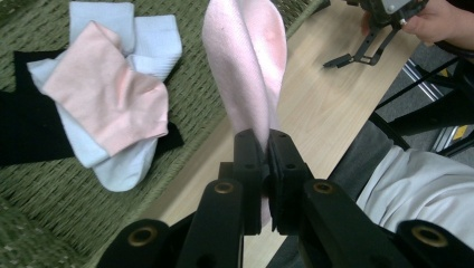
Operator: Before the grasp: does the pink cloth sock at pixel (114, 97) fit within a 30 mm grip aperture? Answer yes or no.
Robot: no
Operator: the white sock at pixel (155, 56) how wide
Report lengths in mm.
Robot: Maybe 53 mm.
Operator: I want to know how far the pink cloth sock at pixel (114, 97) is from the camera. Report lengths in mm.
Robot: Its depth is about 249 mm.
